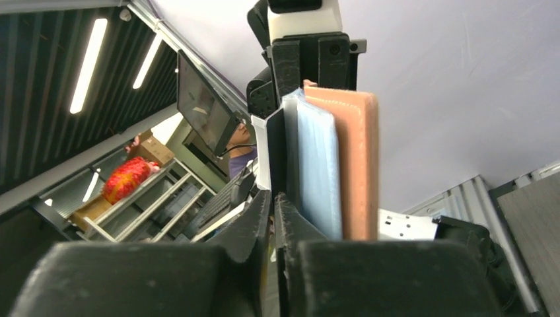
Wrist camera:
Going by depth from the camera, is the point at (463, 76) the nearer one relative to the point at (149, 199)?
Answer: Yes
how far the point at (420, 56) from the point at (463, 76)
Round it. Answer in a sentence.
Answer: Between the point at (420, 56) and the point at (463, 76), the distance is 9 centimeters.
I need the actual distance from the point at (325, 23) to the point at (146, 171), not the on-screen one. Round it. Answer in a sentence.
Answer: In the real scene, the point at (325, 23) and the point at (146, 171) are separated by 398 centimeters, point to point.
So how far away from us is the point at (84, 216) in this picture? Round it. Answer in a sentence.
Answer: The camera sees the point at (84, 216) at a depth of 327 centimeters.
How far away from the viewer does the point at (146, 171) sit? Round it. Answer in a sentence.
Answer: The camera is separated from the point at (146, 171) by 378 centimeters.
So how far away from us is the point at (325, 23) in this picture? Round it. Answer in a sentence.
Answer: The distance from the camera to the point at (325, 23) comes out to 22 centimeters.
